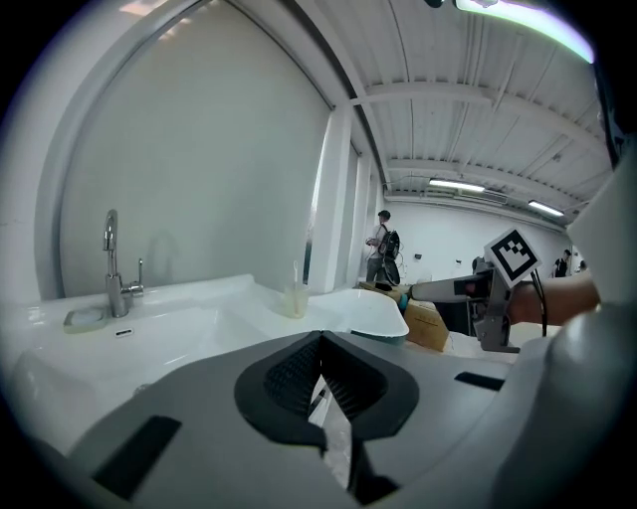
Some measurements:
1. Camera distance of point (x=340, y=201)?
about 4.7 feet
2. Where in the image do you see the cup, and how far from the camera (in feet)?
(x=295, y=299), 1.4 feet
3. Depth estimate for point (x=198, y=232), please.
about 1.8 feet
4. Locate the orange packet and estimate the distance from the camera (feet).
not visible
